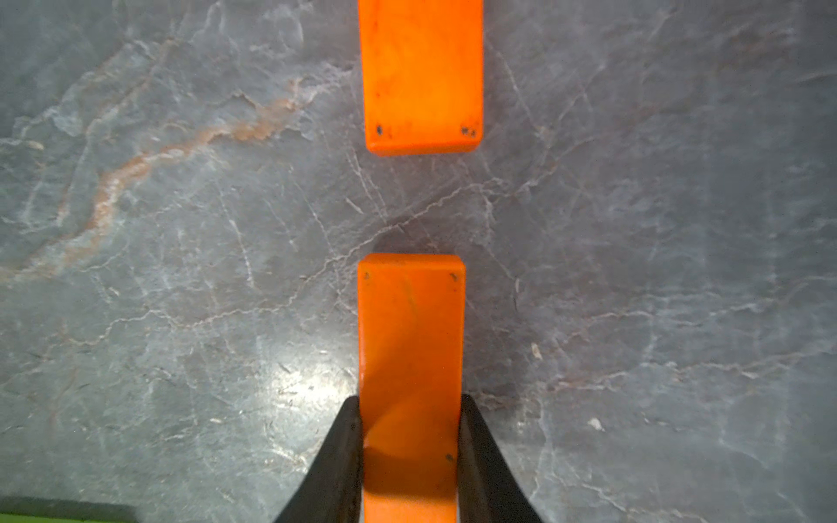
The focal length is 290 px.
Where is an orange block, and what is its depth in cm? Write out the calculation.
Position in the image: (420, 39)
Opposite edges: (363, 77), (482, 76)
Apparent size = √((482 - 363)² + (77 - 76)²) = 119 px
Physical size ≈ 2.9 cm
Depth = focal length · physical size / apparent size = 290 · 2.9 / 119 = 7.1 cm
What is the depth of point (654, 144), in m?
0.08
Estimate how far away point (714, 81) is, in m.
0.08
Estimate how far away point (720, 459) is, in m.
0.10
